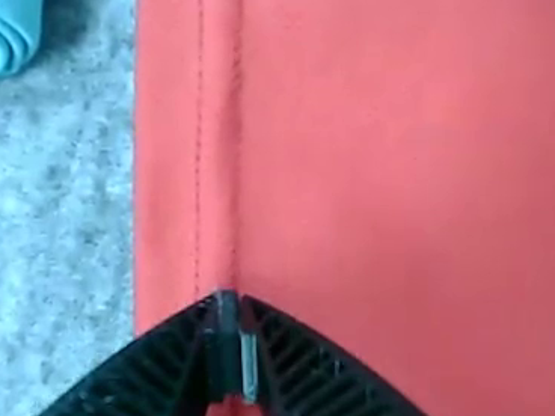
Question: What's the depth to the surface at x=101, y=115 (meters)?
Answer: Approximately 0.131 meters.

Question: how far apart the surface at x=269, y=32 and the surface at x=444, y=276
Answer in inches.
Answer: Approximately 2.2 inches.

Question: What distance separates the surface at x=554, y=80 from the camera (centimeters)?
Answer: Approximately 12.4 centimeters.

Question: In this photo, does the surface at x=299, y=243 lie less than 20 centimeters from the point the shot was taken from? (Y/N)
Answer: Y.

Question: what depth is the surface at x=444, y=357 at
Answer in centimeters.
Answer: Approximately 12.9 centimeters.

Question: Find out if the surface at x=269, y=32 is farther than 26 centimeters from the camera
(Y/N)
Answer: N.

